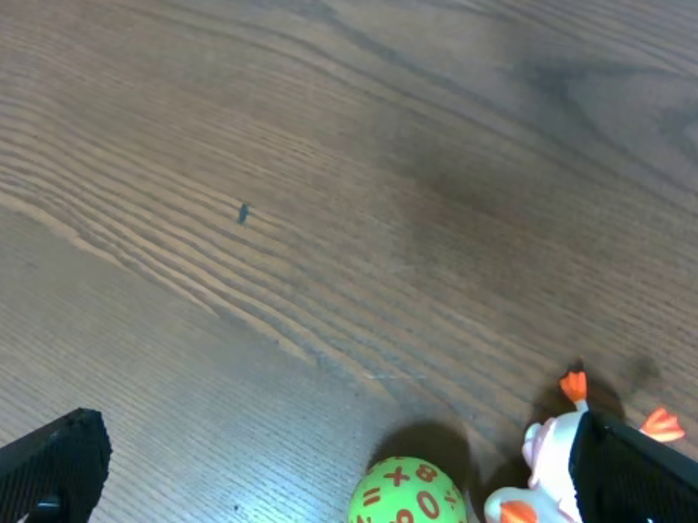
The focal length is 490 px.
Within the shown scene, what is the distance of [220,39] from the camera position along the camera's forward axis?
388mm

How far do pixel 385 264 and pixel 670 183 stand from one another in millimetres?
197

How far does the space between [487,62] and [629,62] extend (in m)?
0.098

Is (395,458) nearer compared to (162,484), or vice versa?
(395,458)

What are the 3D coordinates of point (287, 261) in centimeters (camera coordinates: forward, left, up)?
(34.4, 4.4, 0.0)

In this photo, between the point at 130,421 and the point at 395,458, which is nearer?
the point at 395,458

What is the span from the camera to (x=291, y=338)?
33.2cm

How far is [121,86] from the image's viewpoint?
387 mm

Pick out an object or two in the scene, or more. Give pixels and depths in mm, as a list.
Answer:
- bird (546, 467): 265 mm
- ball (406, 499): 252 mm

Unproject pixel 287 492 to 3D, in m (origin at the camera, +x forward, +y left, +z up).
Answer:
(0.311, 0.040, -0.148)

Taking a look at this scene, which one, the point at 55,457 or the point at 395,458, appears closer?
the point at 55,457

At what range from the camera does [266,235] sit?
0.349 metres

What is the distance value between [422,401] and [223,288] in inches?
6.13

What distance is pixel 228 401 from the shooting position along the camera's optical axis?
326 mm

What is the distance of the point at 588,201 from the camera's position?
33.4 centimetres

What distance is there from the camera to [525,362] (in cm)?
31.5

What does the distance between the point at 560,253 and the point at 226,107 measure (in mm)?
264

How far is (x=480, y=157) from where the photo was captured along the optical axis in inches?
13.68
